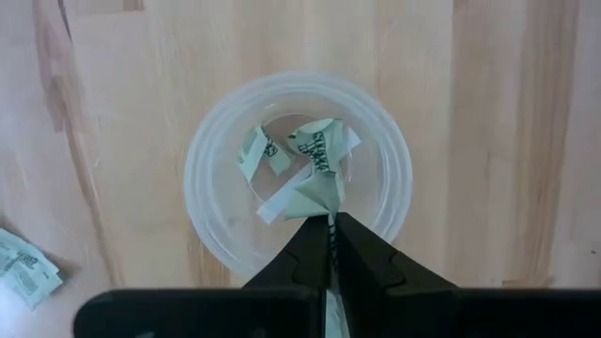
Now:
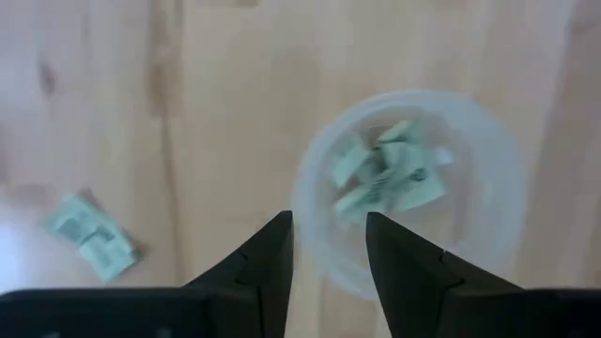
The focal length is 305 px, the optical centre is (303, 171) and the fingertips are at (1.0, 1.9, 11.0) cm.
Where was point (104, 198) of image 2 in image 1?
[20, 222]
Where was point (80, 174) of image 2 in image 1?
out of view
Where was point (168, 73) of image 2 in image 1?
[66, 86]
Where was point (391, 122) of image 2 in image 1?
[295, 110]
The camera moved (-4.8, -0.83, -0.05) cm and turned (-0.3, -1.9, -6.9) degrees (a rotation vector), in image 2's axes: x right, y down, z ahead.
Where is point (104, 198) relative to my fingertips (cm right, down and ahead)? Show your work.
Match in image 1: (20, 222)
Lens distortion: small
Corrected for the turn = (20, 222) rotated by (0.3, 1.9, 6.9) degrees = (35, 186)
Parallax in x = 35 - 104 = -69 px
Pixels from centre = 35 - 303 = -268 px
Depth = (focal length × move right - pixels from centre × move ahead) / parallax = (305 × (-4.8) - (-268) × (-0.05)) / (-69) = (-1464 - 13.4) / (-69) = -1477.4 / (-69) = 21.4 cm
Right of the camera = (x - centre x) × depth / focal length = (104 - 303) × 21.4 / 305 = -14.0 cm
Down from the camera = (y - centre y) × depth / focal length = (198 - 171) × 21.4 / 305 = 1.9 cm
Offset = (right, down, depth) - fingertips = (-14.0, 1.9, 21.4) - (1.0, 1.9, 11.0) = (-15.0, 0.0, 10.4) cm
If I closed now, would that point be between the fingertips? no
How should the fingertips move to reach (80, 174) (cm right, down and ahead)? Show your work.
Match in image 1: out of view, so can't triangulate
Depth by eye ≈ 20.5 cm
Right of the camera ≈ -15.2 cm
Down from the camera ≈ 0.2 cm
Offset = (right, down, depth) - fingertips = (-15.2, 0.2, 20.5) - (1.0, 1.9, 11.0) = (-16.2, -1.7, 9.5) cm
If I closed now, would that point be between the fingertips? no
